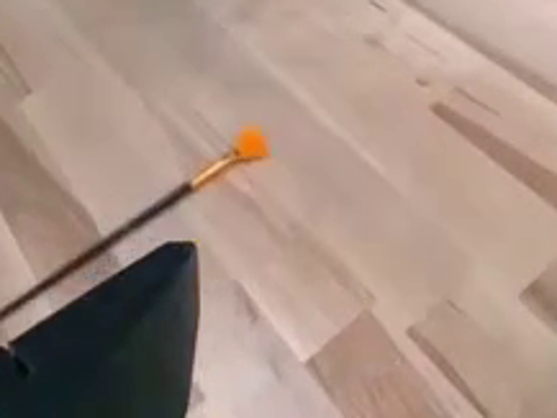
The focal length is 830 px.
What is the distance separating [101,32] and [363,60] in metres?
0.208

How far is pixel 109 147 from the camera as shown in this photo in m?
0.515

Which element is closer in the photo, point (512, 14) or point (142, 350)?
point (142, 350)

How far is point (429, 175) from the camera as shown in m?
0.417

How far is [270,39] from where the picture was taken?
51.5 cm

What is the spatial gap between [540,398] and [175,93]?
0.948 ft

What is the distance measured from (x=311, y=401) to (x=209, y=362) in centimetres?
5.8

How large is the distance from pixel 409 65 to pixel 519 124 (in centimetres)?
7.8

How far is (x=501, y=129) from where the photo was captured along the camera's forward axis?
41.6 centimetres

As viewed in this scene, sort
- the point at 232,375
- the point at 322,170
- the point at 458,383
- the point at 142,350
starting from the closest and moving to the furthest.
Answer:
1. the point at 142,350
2. the point at 458,383
3. the point at 232,375
4. the point at 322,170

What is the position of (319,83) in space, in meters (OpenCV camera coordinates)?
(0.024, -0.074, 0.479)

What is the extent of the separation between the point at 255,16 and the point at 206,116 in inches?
3.25

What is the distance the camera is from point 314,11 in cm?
51.5

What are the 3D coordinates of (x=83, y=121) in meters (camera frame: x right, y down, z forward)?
(-0.124, -0.057, 0.536)

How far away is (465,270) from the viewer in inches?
15.05

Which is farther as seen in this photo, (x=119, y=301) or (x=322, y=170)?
(x=322, y=170)

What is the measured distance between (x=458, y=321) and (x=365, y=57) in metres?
0.177

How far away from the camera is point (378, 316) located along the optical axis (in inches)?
15.19

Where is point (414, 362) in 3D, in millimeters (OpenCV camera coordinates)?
(60, 66, 368)

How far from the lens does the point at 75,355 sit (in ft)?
0.245

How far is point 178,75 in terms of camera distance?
1.733 ft

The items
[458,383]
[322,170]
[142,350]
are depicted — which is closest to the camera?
[142,350]

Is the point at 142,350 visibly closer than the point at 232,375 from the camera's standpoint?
Yes
